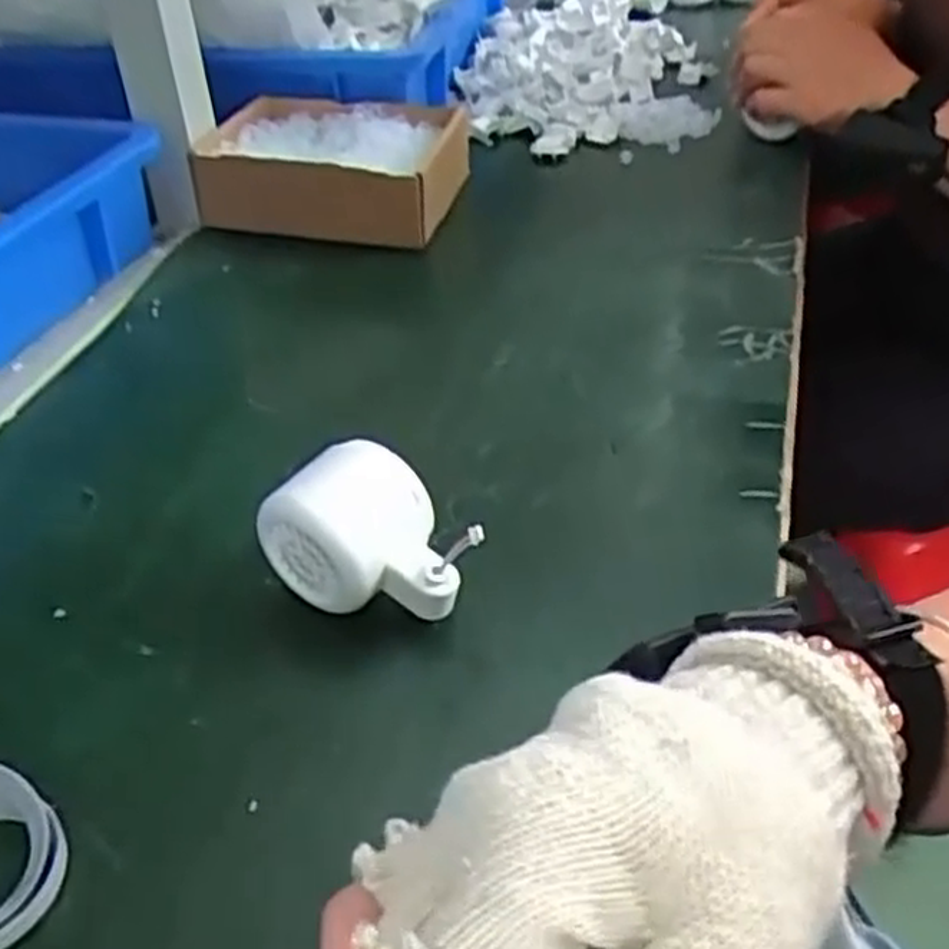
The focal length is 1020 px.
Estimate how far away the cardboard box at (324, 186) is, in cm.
73.2
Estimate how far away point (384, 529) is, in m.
0.39
